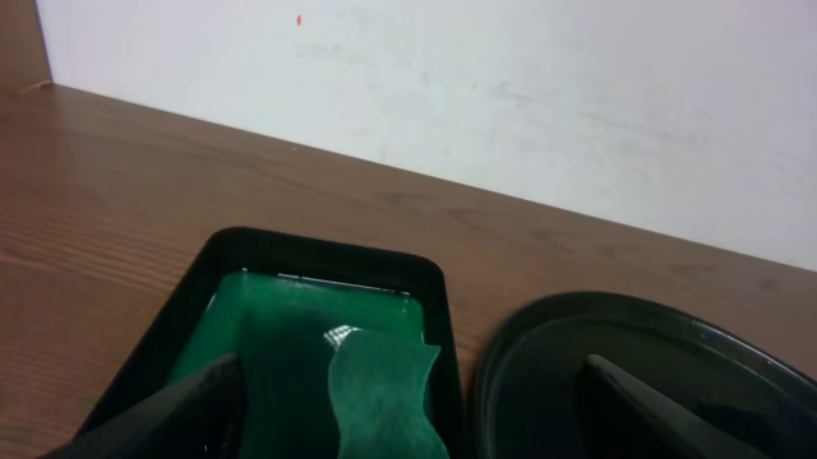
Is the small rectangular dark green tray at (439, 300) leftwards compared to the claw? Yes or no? no
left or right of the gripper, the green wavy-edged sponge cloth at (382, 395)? left
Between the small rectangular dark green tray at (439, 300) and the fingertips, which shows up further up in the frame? the small rectangular dark green tray at (439, 300)
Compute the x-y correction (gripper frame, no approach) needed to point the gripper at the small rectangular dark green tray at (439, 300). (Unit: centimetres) 2.3 centimetres to the right and 12.6 centimetres down
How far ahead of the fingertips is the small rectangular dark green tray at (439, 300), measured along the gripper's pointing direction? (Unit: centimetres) 20.5 centimetres
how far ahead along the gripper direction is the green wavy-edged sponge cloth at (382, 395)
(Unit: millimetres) 108 millimetres
